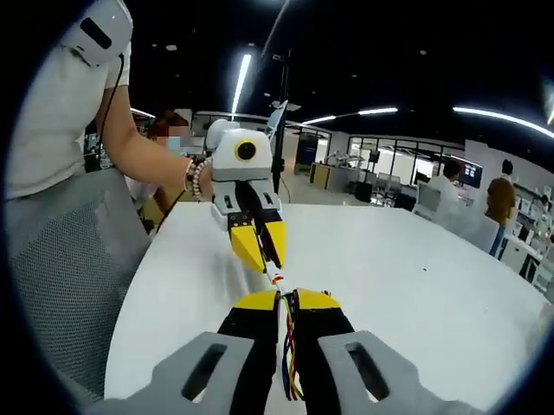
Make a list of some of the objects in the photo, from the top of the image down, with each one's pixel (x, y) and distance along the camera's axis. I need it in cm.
black monitor: [374, 155], 431.0 cm
gray mesh chair: [380, 187], 480.6 cm
beaded bracelet: [196, 192], 26.8 cm
white office chair: [427, 206], 166.5 cm

